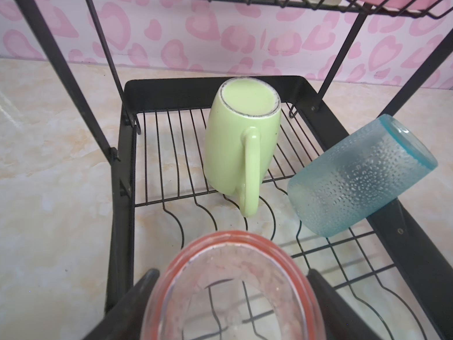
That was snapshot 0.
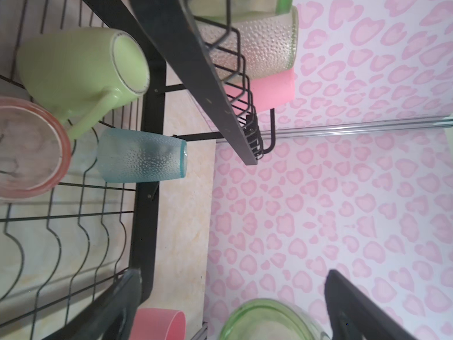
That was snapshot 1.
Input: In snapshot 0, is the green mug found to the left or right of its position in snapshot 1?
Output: right
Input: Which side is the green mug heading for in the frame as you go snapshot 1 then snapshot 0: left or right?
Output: right
